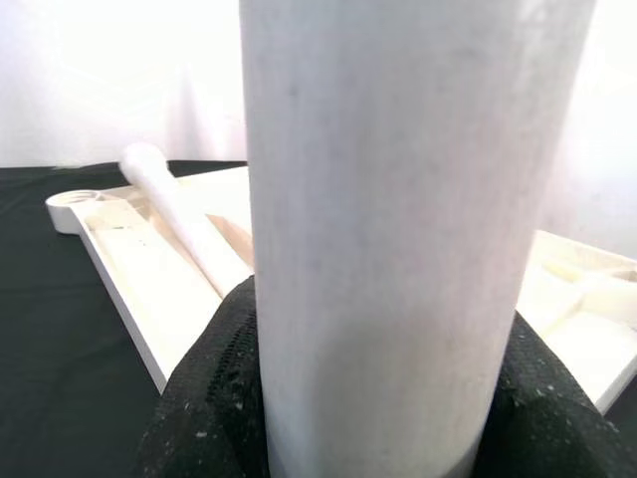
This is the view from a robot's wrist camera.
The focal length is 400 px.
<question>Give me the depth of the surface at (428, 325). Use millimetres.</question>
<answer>Roughly 52 mm from the viewpoint.</answer>
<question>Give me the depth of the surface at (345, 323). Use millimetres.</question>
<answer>Roughly 52 mm from the viewpoint.</answer>
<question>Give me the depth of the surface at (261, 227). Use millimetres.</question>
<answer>Roughly 56 mm from the viewpoint.</answer>
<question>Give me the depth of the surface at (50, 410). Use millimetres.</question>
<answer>Roughly 207 mm from the viewpoint.</answer>
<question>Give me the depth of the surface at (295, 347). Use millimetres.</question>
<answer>Roughly 55 mm from the viewpoint.</answer>
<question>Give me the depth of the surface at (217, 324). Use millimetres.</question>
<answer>Roughly 70 mm from the viewpoint.</answer>
